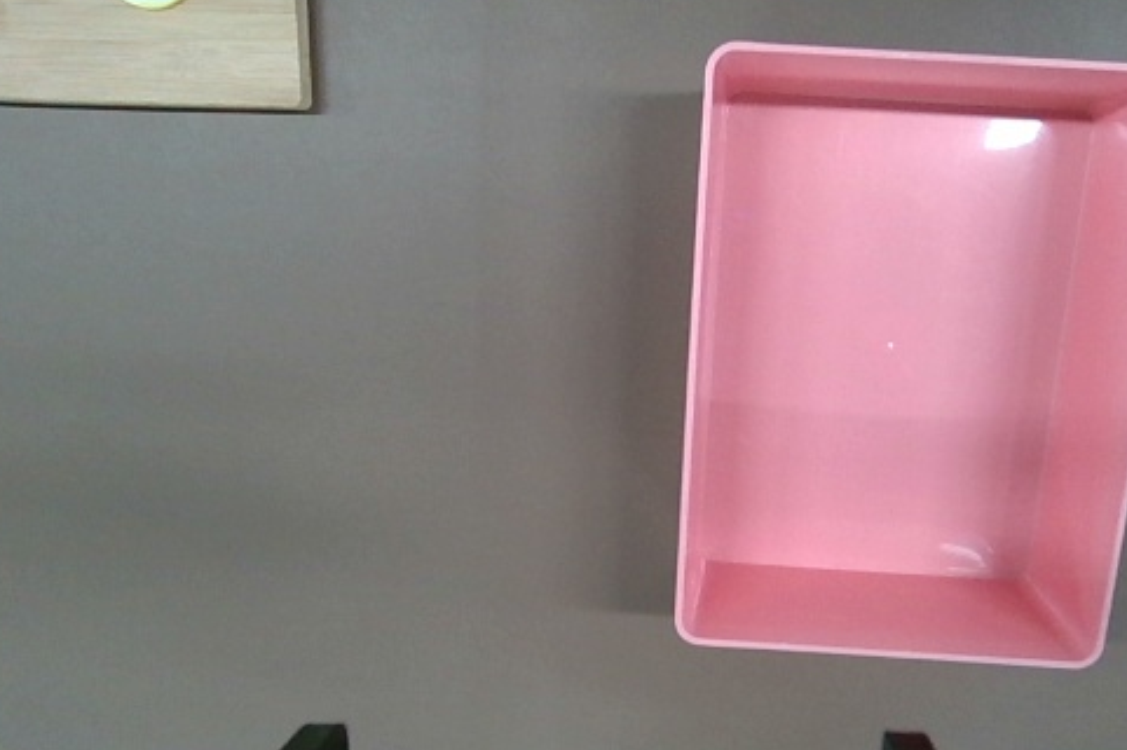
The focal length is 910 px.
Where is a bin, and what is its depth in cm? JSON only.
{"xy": [936, 380], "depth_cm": 57.3}
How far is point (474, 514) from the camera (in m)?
0.605
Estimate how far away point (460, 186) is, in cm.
55.7
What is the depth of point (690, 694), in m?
0.629
